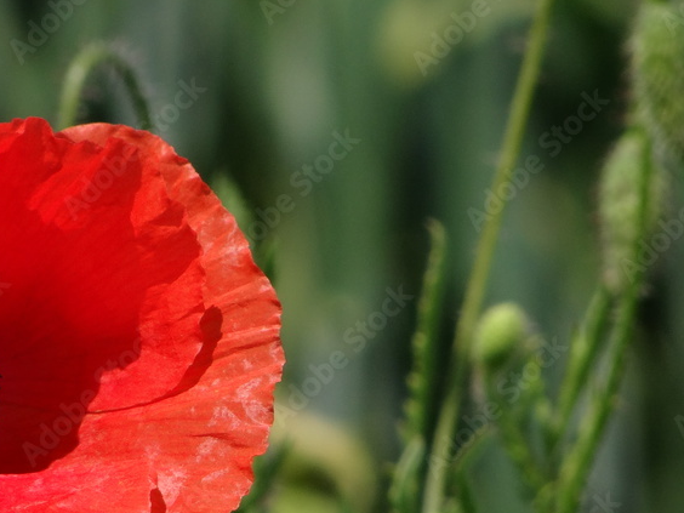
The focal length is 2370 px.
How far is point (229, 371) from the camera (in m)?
0.29
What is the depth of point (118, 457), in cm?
28.7
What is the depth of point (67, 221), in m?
0.29
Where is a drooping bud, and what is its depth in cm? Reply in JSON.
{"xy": [670, 78], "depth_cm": 34.5}
